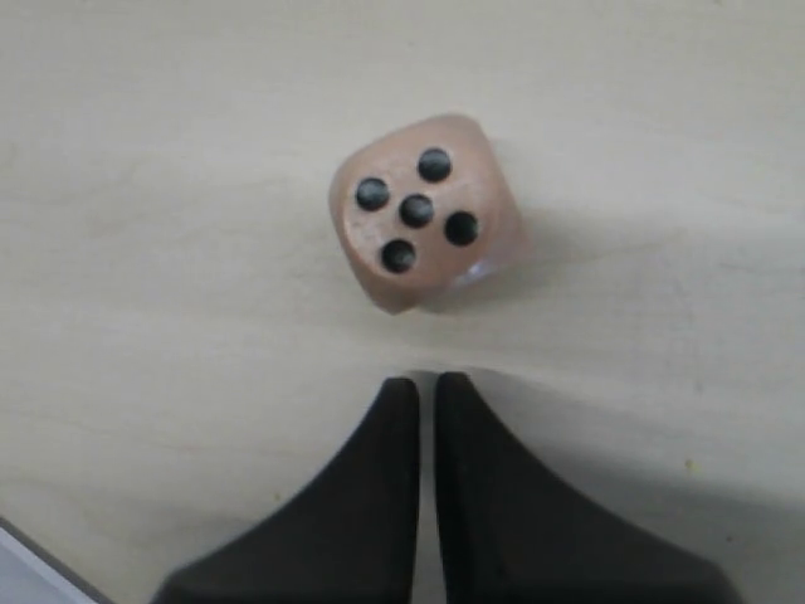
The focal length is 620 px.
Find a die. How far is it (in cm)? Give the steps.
Position in the image: (423, 208)
Edge pixels: (341, 244), (503, 178)
Apparent span = √((503 - 341)² + (244 - 178)²) = 175 px
Actual span ≈ 2.9 cm
Distance = focal length · actual span / apparent span = 620 · 2.9 / 175 = 10.3 cm
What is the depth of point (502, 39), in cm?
12.9
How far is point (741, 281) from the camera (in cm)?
12.1
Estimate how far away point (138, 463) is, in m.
0.143
